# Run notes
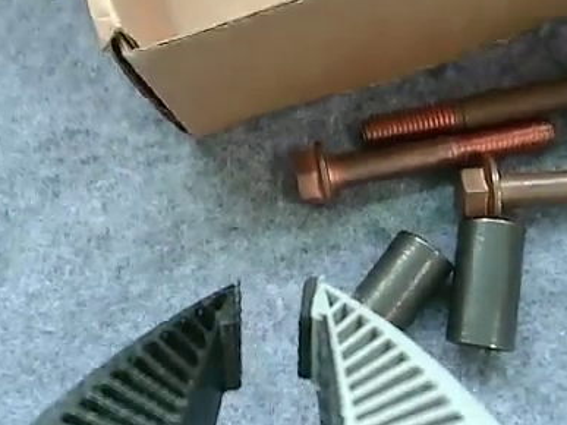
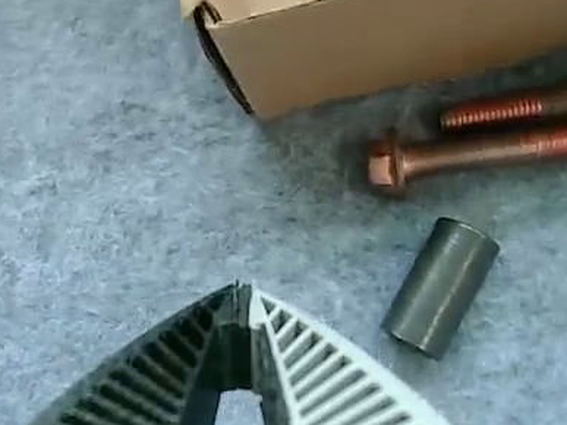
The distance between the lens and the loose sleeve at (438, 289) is 6.5 in.
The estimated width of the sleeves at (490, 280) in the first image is 0.7 in.
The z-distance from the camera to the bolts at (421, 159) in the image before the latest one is 7.4 in.
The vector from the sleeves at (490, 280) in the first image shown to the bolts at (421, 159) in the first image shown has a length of 1.5 in.
